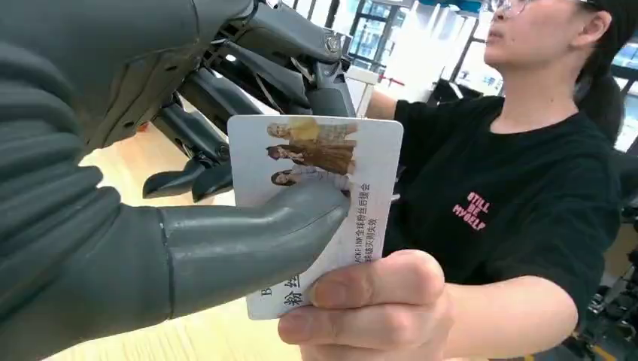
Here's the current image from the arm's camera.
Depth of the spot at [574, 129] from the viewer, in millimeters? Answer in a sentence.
The camera sees the spot at [574, 129] at a depth of 462 mm.
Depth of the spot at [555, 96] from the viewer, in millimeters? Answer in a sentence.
The camera sees the spot at [555, 96] at a depth of 481 mm.
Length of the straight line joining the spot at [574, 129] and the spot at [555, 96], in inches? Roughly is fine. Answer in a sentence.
The segment joining the spot at [574, 129] and the spot at [555, 96] has a length of 2 in.
